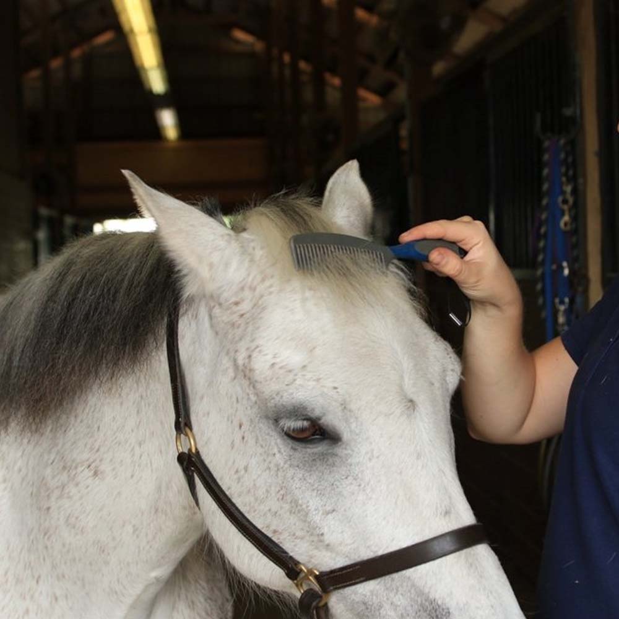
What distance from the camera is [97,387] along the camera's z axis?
1.26 m

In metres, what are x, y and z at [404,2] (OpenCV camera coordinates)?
(0.47, -1.53, 4.00)

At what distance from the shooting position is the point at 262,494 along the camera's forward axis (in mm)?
1117

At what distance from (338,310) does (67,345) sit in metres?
0.47

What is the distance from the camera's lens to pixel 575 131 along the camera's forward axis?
222 centimetres

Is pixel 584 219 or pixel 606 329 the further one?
pixel 584 219

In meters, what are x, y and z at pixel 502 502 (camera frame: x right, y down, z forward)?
(0.86, 0.86, 3.59)

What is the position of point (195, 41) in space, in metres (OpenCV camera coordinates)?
(-2.59, -6.12, 18.34)

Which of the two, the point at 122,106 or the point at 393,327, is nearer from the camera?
the point at 393,327

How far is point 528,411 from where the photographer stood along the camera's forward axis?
1475 millimetres

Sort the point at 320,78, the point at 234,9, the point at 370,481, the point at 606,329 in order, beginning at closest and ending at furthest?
the point at 370,481 → the point at 606,329 → the point at 320,78 → the point at 234,9

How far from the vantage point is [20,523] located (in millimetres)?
1293

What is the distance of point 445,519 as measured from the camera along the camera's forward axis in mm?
1011

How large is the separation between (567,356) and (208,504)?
27.7 inches

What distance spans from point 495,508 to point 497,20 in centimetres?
646

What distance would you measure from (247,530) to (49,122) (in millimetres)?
11728

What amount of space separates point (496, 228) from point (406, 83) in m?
1.49

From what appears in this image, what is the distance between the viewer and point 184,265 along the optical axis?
3.75 ft

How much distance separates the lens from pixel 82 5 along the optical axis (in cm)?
1519

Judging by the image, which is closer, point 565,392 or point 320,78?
point 565,392

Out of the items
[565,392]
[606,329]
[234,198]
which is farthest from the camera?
[234,198]

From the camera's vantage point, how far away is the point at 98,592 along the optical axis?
1.27 metres

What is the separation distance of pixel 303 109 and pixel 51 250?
4409mm
